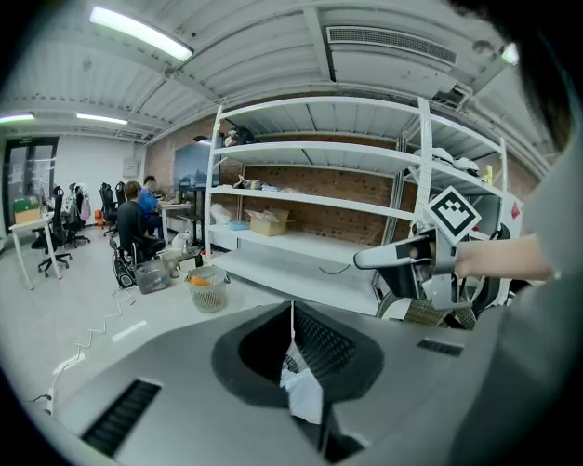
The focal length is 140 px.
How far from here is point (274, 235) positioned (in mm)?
1396

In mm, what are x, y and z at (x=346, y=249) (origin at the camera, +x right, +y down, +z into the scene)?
(517, 158, 1276)

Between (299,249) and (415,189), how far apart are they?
4.855 feet

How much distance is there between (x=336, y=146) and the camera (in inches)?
35.99

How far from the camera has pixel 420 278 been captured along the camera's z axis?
0.17 metres

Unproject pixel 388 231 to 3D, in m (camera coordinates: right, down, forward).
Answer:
(1.083, -0.024, 1.403)

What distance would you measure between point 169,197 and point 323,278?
9.225 feet

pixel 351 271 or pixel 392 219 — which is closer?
pixel 392 219

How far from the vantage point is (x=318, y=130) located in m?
1.46

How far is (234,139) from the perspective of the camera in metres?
1.21

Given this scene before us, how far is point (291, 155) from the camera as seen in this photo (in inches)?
51.58

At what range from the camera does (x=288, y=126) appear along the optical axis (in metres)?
1.45

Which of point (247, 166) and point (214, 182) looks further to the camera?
point (247, 166)

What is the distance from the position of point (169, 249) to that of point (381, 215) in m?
2.70

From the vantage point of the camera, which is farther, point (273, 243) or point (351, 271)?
point (351, 271)

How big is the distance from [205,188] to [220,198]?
1.503 feet

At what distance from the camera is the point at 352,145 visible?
2.871 feet

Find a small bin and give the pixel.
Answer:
(207, 286)
